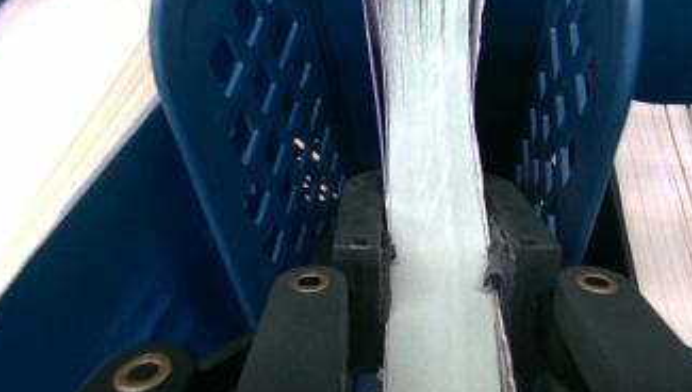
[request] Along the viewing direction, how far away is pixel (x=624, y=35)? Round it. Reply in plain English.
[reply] Roughly 7 cm from the viewpoint.
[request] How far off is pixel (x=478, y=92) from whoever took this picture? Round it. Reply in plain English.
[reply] 19 cm from the camera.
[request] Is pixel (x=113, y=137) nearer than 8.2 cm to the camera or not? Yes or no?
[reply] no
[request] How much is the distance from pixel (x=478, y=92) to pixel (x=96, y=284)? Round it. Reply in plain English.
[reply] It comes to 15 cm.
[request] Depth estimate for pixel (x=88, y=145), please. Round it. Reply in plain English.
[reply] It's roughly 11 cm from the lens.
